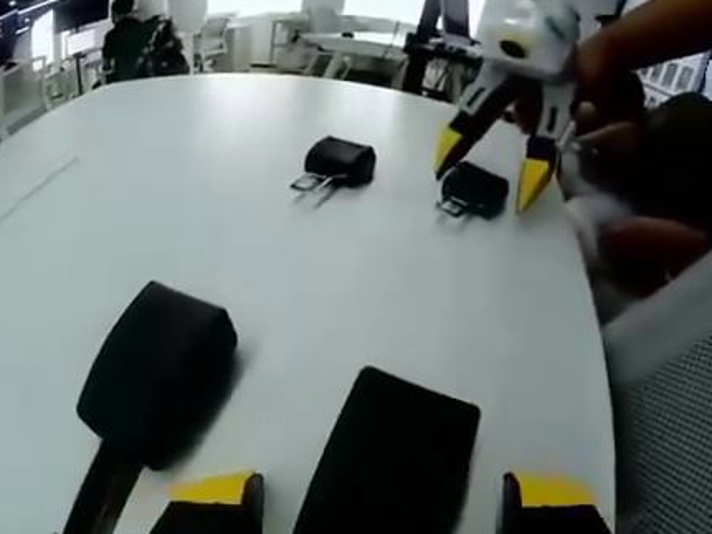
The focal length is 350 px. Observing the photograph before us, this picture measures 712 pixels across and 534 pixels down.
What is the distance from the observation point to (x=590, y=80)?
0.759ft

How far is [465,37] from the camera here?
2.138ft

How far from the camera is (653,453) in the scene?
0.127 m

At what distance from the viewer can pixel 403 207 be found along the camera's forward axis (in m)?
0.268

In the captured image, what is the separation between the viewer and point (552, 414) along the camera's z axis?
14.6cm

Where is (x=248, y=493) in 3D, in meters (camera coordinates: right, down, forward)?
(-0.033, 0.064, 0.083)

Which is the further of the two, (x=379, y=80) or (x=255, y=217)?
(x=379, y=80)

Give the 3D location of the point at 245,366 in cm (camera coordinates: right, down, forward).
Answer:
(-5.2, 4.5, 15.3)

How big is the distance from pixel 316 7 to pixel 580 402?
257.5 centimetres

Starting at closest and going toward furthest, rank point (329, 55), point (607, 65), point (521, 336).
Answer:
point (521, 336) → point (607, 65) → point (329, 55)

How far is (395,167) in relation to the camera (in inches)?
12.67

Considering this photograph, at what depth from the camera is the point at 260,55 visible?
12.404 feet

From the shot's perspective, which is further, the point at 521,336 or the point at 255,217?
the point at 255,217

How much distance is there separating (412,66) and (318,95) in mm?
463

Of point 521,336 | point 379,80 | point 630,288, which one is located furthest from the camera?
point 379,80

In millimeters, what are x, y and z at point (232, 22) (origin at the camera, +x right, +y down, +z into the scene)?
(-1557, -3044, 3342)

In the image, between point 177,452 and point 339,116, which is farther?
point 339,116

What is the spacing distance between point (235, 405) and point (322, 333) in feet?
0.188

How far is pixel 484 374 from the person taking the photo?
0.532ft

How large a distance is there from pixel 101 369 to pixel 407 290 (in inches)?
6.50

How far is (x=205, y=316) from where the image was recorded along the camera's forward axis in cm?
13.5

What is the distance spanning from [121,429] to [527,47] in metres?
0.341

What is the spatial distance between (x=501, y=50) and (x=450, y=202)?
0.474ft
